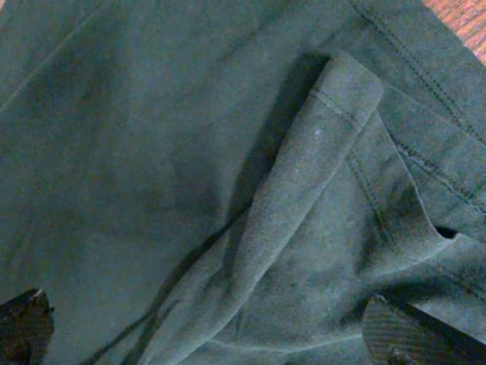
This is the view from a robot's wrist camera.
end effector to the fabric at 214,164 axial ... 13 cm
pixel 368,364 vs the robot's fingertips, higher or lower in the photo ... lower
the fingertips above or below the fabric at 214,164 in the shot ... below
